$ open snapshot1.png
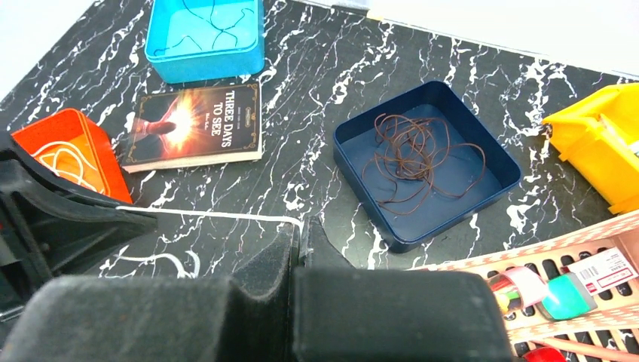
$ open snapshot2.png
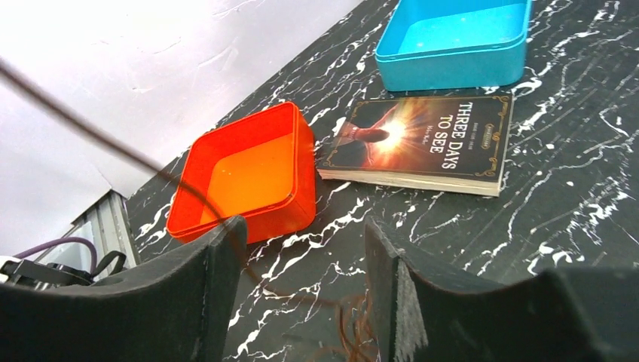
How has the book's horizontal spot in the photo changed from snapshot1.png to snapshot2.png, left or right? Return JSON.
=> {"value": "right"}
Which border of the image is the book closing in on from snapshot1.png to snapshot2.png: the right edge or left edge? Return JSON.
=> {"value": "right edge"}
